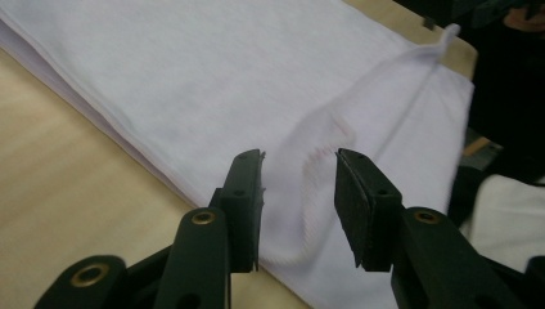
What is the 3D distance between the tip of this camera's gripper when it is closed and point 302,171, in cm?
8.0

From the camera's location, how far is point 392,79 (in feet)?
0.997

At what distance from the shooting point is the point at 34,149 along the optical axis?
0.509 feet

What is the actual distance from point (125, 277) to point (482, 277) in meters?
0.069

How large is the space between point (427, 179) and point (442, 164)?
0.031 m

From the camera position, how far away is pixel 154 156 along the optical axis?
172 millimetres

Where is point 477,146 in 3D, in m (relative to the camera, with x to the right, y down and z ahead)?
(1.000, -0.042, 1.352)

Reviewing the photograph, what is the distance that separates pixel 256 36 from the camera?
286mm

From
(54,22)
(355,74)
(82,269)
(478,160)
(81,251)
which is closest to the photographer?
(82,269)

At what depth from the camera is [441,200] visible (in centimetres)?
21.9

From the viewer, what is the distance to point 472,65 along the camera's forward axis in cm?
39.9

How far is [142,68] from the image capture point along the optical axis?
0.706ft

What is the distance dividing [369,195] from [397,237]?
0.012 m

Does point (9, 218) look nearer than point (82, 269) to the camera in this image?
No

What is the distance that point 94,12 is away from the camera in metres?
0.239

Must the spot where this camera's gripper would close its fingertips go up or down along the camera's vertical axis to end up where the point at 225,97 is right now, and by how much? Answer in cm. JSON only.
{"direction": "up", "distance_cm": 5.3}

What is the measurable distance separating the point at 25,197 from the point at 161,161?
6.7 cm

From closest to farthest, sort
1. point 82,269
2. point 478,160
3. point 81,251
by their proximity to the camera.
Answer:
point 82,269
point 81,251
point 478,160

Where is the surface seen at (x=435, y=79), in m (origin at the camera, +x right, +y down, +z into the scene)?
(0.193, -0.090, 0.329)

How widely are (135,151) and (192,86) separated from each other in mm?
72

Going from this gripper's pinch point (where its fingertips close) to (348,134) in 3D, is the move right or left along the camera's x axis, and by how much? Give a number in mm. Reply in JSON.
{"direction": "right", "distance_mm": 54}

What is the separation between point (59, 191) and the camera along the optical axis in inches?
5.77

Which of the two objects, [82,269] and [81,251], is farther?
[81,251]

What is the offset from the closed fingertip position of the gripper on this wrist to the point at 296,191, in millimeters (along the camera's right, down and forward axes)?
(6, 17, 72)

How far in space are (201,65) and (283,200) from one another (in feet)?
0.451

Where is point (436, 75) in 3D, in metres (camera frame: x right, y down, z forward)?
(0.198, -0.096, 0.335)
